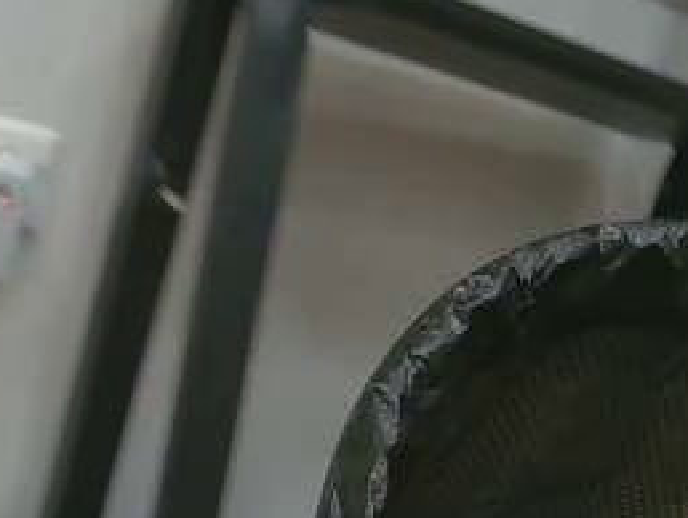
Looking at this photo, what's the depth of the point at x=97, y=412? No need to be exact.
76 centimetres
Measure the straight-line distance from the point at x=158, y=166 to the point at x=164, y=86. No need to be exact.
5 centimetres
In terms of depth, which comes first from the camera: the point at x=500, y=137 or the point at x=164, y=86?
the point at x=164, y=86
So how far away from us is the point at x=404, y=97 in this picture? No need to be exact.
97 centimetres
